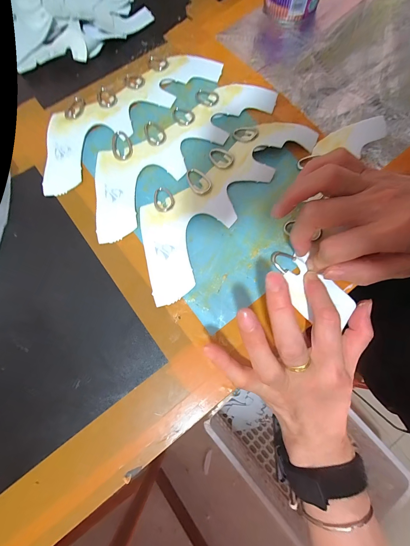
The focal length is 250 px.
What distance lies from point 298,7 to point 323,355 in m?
0.377

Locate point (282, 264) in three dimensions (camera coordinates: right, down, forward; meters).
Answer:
(0.072, -0.008, 0.235)

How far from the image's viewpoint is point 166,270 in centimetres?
23.0

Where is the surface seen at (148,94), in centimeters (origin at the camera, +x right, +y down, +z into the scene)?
(-6.3, -19.9, 28.2)

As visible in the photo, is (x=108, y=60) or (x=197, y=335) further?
(x=108, y=60)

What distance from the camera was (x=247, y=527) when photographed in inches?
32.16

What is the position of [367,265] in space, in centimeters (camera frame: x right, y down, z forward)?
(12.3, -0.5, 19.2)

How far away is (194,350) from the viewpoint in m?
0.219

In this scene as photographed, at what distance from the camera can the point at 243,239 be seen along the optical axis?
0.803ft

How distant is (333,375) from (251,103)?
0.911 feet

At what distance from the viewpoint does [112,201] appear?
0.251 meters

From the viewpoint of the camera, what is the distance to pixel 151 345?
220 millimetres

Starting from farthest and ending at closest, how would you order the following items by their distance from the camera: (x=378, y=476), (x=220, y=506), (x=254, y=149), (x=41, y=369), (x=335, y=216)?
(x=220, y=506) → (x=378, y=476) → (x=254, y=149) → (x=41, y=369) → (x=335, y=216)

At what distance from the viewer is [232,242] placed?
9.58 inches

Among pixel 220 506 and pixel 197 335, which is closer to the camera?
pixel 197 335

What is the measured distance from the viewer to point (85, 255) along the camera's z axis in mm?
242

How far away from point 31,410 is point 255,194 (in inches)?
10.87

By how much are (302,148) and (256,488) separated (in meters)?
0.760

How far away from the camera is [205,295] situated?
23.1 centimetres

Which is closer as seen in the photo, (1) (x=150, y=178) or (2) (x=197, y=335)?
(2) (x=197, y=335)

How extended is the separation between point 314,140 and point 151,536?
110.3 cm

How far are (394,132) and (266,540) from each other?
3.729ft

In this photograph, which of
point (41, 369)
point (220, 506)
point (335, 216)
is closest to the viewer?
point (335, 216)
